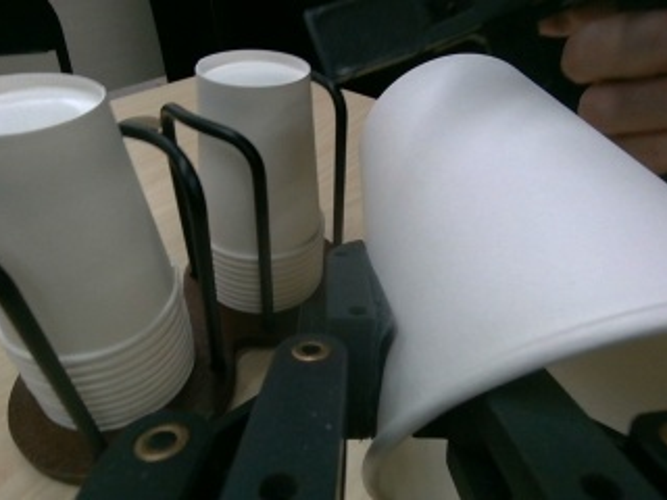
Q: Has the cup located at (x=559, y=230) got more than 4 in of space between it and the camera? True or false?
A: false
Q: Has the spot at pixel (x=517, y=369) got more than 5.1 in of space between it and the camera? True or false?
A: false
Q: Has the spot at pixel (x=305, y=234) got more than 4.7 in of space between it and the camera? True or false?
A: true
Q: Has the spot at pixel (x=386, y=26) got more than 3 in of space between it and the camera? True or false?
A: true
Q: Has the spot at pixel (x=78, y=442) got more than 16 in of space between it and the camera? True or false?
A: false
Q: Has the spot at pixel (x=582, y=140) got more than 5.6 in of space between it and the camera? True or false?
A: false
